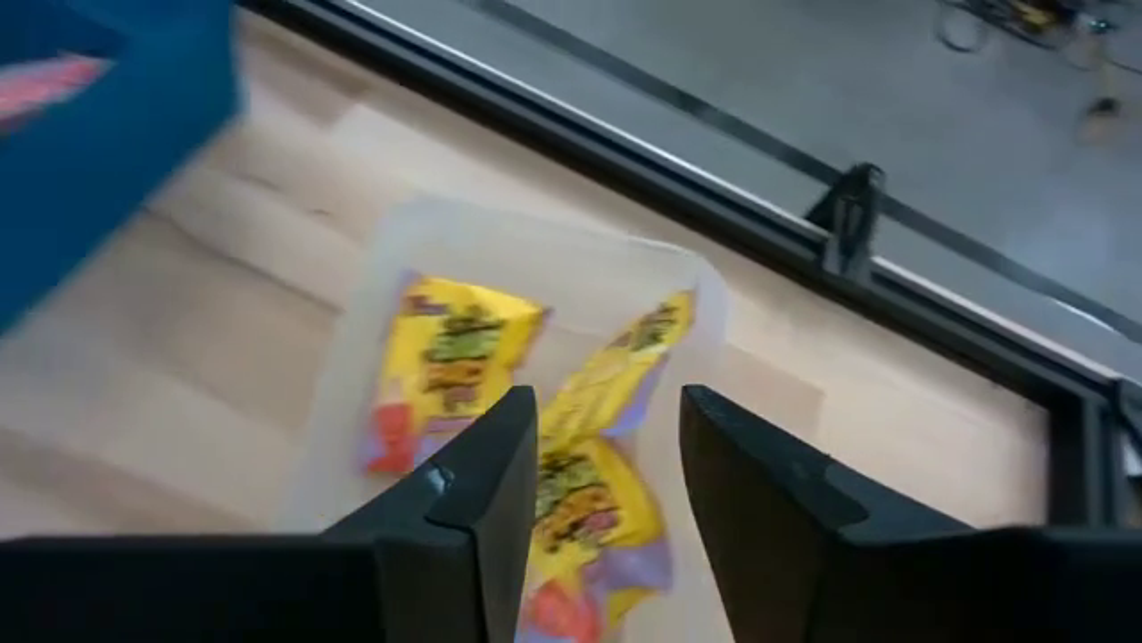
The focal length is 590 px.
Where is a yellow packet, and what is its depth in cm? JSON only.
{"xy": [596, 408], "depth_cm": 20.1}
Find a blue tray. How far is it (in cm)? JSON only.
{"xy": [90, 158], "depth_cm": 21.8}
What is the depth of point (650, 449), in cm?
21.6
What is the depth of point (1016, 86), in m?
1.963
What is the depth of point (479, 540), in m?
0.057
